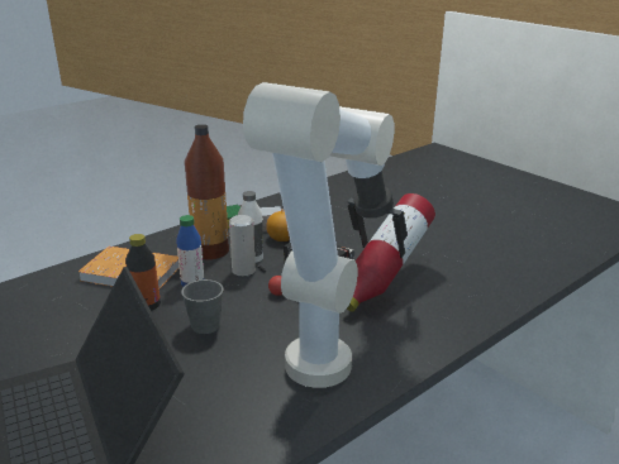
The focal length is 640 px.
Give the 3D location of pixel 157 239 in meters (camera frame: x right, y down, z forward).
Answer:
(-0.382, 0.019, 1.603)

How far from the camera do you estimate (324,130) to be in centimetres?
84.2

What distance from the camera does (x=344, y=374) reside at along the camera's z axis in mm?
1113

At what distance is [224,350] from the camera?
47.09 inches

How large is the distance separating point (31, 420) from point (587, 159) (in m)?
1.62

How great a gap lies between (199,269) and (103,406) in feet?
1.43

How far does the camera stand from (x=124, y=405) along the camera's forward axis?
3.116ft

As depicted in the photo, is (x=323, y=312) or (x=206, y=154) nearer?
(x=323, y=312)

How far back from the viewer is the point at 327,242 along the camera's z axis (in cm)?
97.6

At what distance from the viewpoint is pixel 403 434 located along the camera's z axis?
82.14 inches

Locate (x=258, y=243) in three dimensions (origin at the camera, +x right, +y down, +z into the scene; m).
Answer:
(-0.118, 0.027, 1.485)

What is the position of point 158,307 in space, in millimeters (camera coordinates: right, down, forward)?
(-315, 159, 1326)

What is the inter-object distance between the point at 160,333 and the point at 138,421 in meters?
0.13

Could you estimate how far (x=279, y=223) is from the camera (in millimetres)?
1553

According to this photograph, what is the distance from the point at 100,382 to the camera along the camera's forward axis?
1038 mm

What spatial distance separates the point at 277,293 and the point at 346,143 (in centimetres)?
46.5

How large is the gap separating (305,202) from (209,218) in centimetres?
59.5

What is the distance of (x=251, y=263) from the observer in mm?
1431

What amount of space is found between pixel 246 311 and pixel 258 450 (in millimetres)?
389
